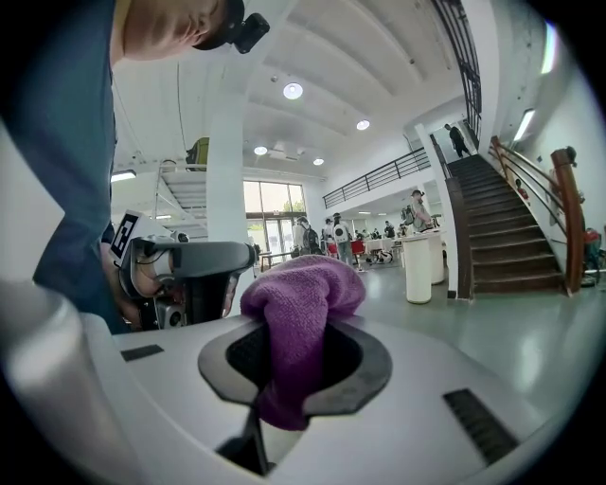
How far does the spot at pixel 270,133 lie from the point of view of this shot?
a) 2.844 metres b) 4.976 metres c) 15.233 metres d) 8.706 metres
b
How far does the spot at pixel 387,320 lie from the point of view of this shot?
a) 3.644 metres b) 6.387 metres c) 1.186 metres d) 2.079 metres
c
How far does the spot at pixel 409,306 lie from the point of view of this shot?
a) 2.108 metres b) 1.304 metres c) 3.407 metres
b
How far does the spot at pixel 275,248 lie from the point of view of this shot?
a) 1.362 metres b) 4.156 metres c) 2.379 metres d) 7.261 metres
d
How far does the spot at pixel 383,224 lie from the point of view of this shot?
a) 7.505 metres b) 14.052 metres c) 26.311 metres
a
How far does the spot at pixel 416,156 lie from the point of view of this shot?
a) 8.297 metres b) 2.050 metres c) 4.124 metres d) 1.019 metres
c
